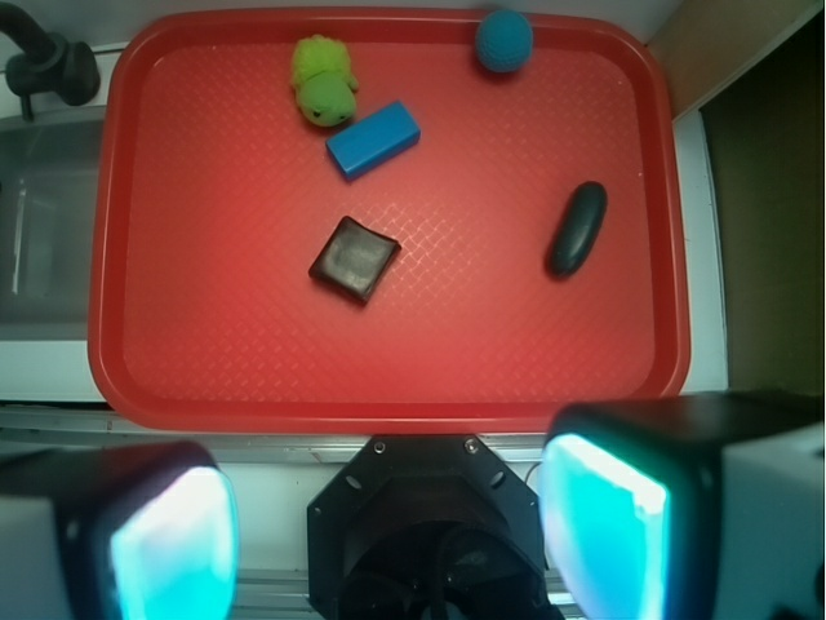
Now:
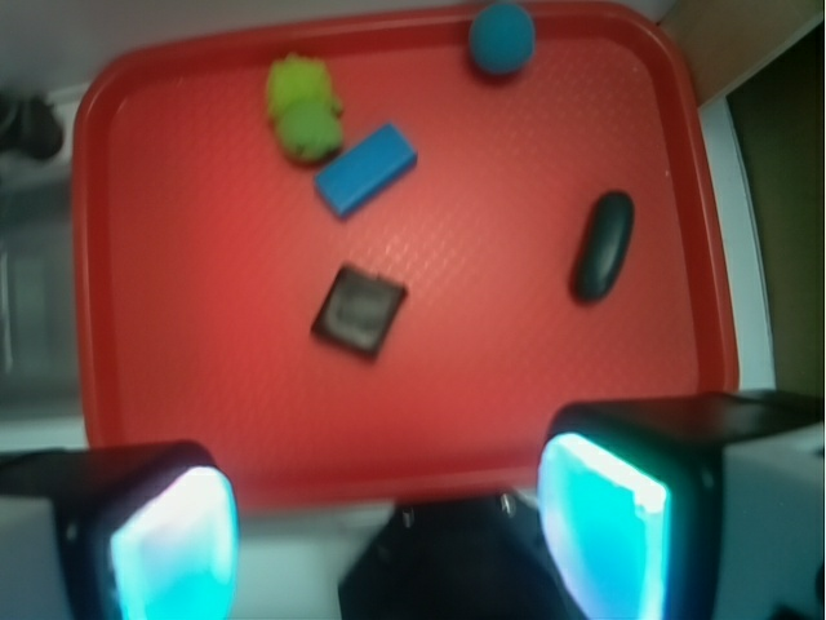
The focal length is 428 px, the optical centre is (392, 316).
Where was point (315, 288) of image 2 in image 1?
[316, 240]
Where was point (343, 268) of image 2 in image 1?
[345, 219]
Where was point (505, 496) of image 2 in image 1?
[469, 438]
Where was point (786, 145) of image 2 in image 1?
[748, 156]
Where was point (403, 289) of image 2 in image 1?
[396, 244]
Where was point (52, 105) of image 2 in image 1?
[95, 53]
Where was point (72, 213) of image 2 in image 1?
[103, 150]
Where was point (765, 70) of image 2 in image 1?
[735, 90]
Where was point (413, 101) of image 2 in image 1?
[421, 87]
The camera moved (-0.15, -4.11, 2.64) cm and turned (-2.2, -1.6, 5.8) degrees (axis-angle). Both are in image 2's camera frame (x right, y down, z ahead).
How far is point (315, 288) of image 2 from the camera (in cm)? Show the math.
Match in image 1: (316, 240)
Lens distortion: small
Corrected for the turn = (316, 240) rotated by (2.2, 1.6, -5.8) degrees = (320, 231)
Parallax in y = 231 - 288 = -57 px
Pixels from centre = 231 - 316 = -85 px
Depth = (focal length × move down - pixels from centre × move ahead) / parallax = (428 × (-4.11) - (-85) × 2.64) / (-57) = (-1759.08 - (-224.4)) / (-57) = -1534.68 / (-57) = 26.9 cm
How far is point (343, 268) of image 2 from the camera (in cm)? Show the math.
Match in image 1: (345, 219)
Lens distortion: small
Corrected for the turn = (345, 219) rotated by (2.2, 1.6, -5.8) degrees = (346, 207)
Parallax in y = 207 - 268 = -61 px
Pixels from centre = 207 - 316 = -109 px
Depth = (focal length × move down - pixels from centre × move ahead) / parallax = (428 × (-4.11) - (-109) × 2.64) / (-61) = (-1759.08 - (-287.76)) / (-61) = -1471.32 / (-61) = 24.1 cm
